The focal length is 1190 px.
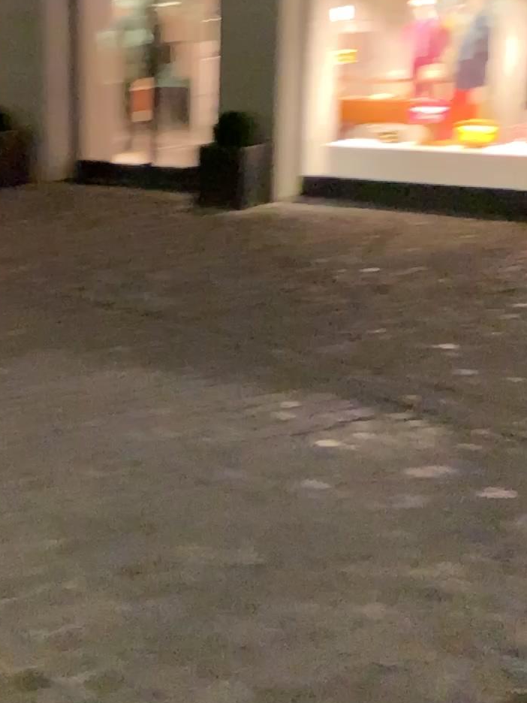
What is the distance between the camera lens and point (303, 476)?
3.68m

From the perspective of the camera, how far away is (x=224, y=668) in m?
2.53

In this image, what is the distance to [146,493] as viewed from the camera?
348 centimetres

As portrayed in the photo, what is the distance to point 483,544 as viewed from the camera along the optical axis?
127 inches

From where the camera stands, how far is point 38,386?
4.53 metres

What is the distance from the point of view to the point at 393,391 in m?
4.63

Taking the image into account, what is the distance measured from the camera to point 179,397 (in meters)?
4.45

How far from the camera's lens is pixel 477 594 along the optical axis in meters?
2.92
